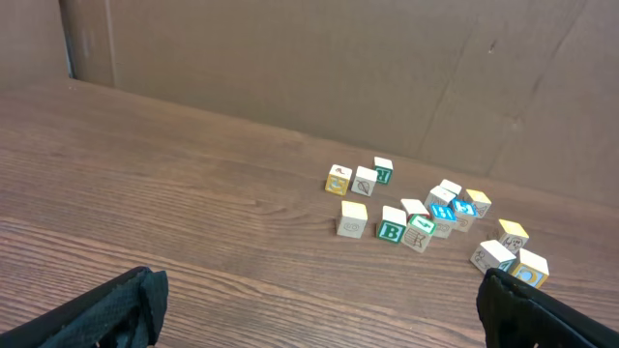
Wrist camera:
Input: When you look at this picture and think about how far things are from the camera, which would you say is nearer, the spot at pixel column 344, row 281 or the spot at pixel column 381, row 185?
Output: the spot at pixel column 344, row 281
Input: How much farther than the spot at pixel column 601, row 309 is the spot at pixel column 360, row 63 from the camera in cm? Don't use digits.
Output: twenty-one centimetres
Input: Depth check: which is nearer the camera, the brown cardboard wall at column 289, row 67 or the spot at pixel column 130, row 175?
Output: the spot at pixel column 130, row 175
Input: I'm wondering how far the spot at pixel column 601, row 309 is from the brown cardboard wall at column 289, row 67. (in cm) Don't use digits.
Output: fifty-seven centimetres
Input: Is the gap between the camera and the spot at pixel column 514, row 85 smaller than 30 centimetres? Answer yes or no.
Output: no
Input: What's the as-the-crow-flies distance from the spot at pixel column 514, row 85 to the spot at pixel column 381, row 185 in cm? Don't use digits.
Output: thirty centimetres
